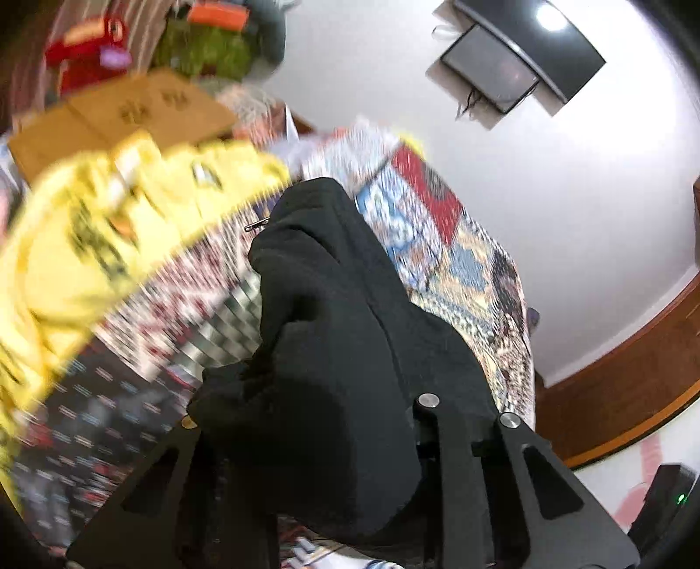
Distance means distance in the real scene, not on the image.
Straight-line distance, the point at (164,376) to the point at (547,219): 159.0cm.
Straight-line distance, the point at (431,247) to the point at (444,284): 7.4cm.
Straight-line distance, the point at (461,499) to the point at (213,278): 26.4cm.
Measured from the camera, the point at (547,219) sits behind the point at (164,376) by 97.1cm.
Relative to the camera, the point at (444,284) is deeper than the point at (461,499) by 45.8cm.
